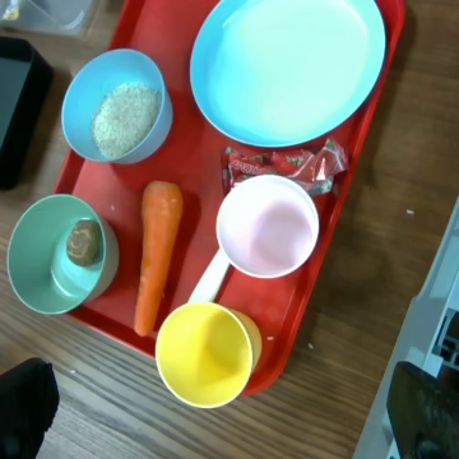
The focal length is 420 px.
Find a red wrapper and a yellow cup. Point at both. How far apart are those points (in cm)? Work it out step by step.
Red wrapper: at (311, 167), depth ≈ 35.6 cm
Yellow cup: at (209, 338), depth ≈ 37.4 cm
Offset in the image plane ≈ 17.6 cm
Depth offset = 37.4 - 35.6 = 1.8 cm
Straight-line distance = sqrt(offset in the image plane^2 + depth offset^2) = sqrt(17.6^2 + 1.8^2) = 17.7 cm
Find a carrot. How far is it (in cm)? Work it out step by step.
Pixel: (163, 195)
Edges: (155, 321), (164, 182)
Apparent span = sqrt((164 - 155)^2 + (321 - 182)^2) = 139 px
Physical span ≈ 13.3 cm
Distance = focal length * physical span / apparent span = 420 * 13.3 / 139 = 40.2 cm
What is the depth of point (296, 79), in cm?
39.9
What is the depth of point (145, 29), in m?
0.471
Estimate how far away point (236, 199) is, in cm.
32.1
